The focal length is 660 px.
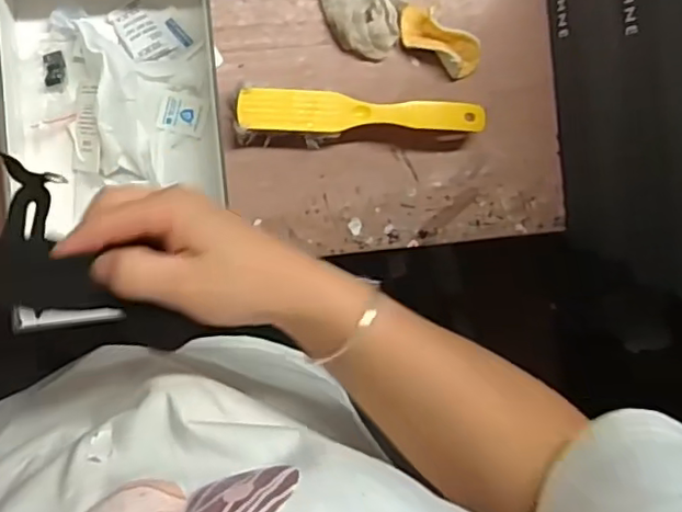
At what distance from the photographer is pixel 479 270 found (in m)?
1.164

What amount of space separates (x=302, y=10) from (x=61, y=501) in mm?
455

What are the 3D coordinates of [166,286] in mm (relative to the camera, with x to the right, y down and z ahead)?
(-84, 14, 313)

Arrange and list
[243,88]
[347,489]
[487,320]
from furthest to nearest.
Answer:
[487,320], [243,88], [347,489]

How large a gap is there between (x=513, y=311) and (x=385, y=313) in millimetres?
779

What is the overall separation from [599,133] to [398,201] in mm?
182

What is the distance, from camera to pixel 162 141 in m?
0.555

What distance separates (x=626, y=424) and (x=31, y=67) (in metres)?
0.498

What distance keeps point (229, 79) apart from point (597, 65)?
32.3 cm

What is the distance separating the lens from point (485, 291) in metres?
1.164

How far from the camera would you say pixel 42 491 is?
34.4 cm

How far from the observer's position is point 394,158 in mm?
640

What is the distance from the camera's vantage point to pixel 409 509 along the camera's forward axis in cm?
29.0

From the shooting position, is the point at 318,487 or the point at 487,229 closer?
the point at 318,487

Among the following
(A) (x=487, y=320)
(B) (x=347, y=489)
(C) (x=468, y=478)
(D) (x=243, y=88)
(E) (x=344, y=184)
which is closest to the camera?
(B) (x=347, y=489)

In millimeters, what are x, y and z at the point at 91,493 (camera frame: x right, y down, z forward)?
(-127, 117, 338)

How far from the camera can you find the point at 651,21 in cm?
53.6

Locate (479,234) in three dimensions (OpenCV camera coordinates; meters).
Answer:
(0.128, -0.026, 0.670)

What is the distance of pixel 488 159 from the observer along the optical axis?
66.5 centimetres

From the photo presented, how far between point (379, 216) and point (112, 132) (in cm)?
26.2

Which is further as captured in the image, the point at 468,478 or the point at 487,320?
the point at 487,320

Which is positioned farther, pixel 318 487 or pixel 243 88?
pixel 243 88

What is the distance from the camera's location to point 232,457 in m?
0.343
